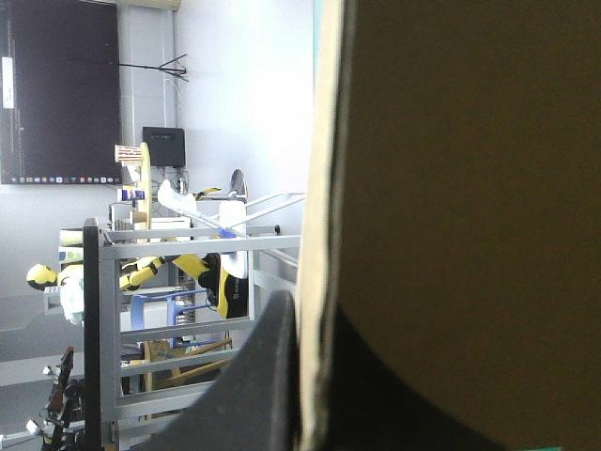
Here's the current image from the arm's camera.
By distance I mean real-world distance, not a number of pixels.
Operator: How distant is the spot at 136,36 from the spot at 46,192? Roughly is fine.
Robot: About 2.23 metres.
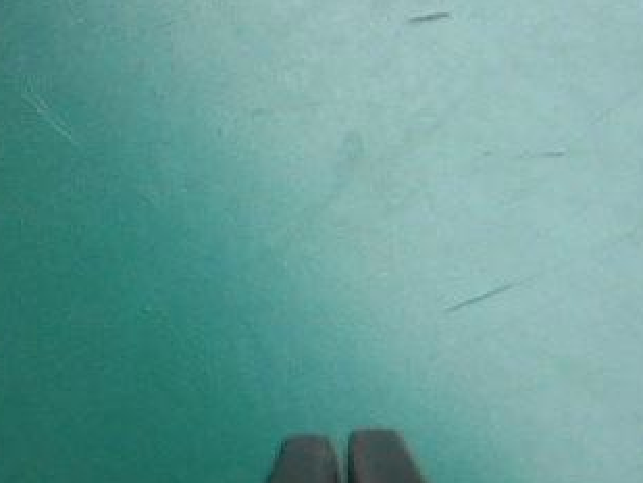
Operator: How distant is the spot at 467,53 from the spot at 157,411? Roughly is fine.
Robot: About 0.10 metres.
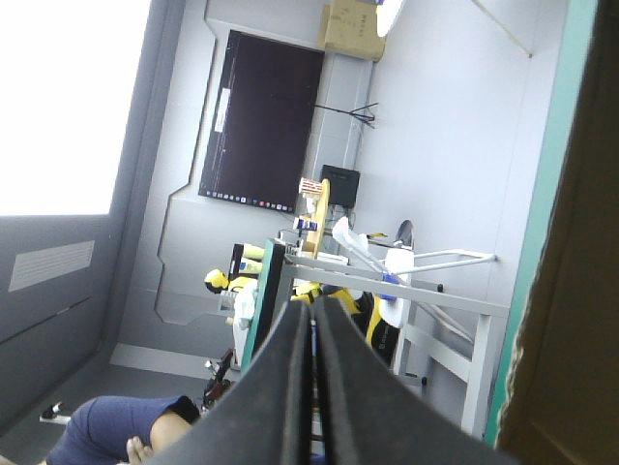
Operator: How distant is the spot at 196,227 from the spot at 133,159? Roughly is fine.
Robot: About 1.23 metres.
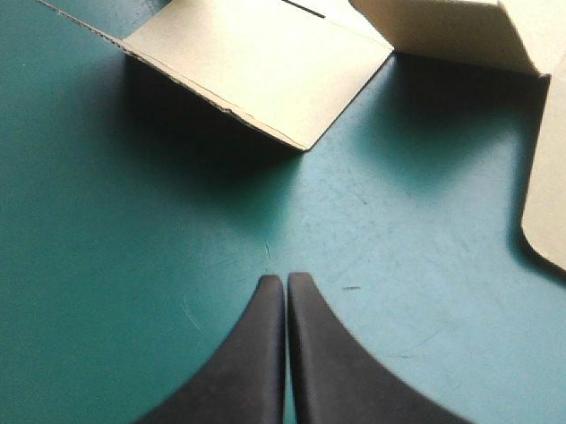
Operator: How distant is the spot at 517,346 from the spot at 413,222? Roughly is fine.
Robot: About 0.08 metres.
